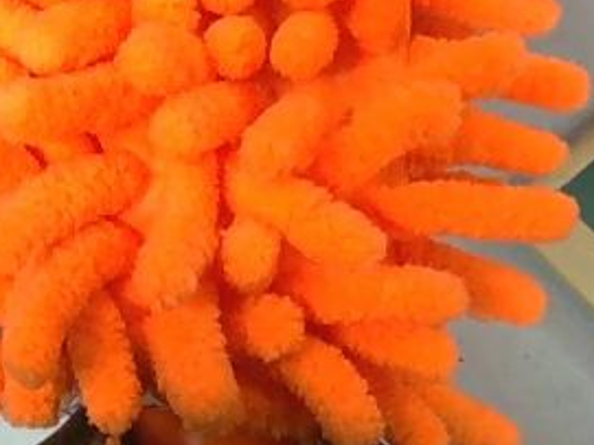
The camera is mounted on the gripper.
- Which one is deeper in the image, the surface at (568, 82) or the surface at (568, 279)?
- The surface at (568, 279).
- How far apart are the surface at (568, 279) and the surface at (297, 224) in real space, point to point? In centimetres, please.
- 17.9cm.
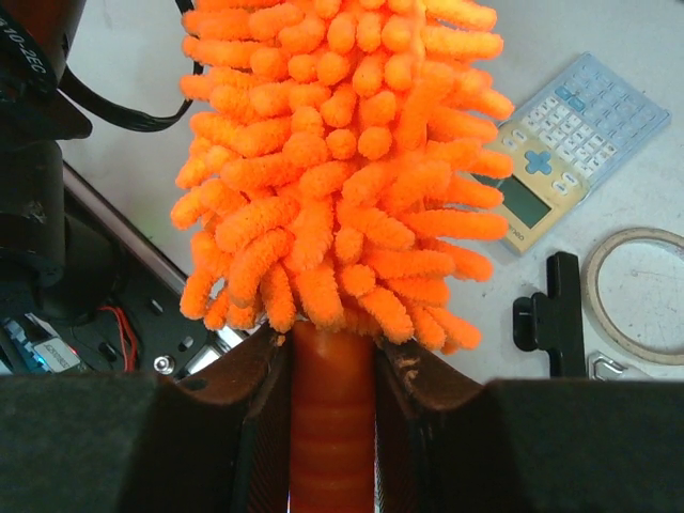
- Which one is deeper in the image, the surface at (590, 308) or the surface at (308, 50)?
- The surface at (590, 308).
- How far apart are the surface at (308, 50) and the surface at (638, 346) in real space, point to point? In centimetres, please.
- 27.5cm.
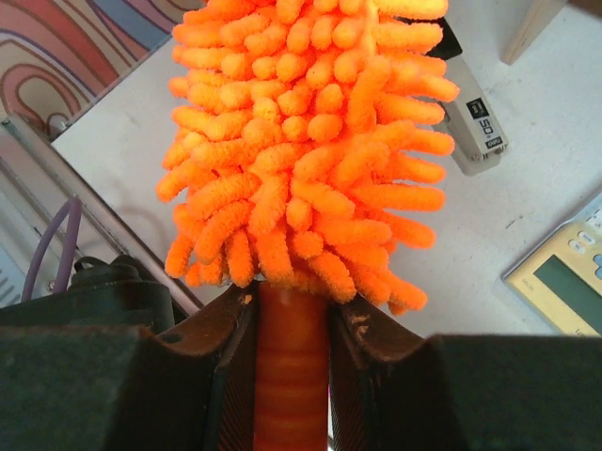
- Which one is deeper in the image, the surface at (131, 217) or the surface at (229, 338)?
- The surface at (131, 217).
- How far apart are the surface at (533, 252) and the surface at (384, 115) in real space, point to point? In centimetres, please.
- 23.3cm.
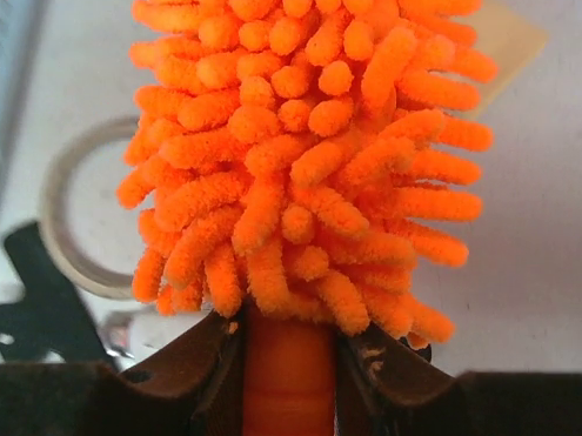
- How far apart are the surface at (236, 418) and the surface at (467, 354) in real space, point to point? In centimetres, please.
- 16.4cm.
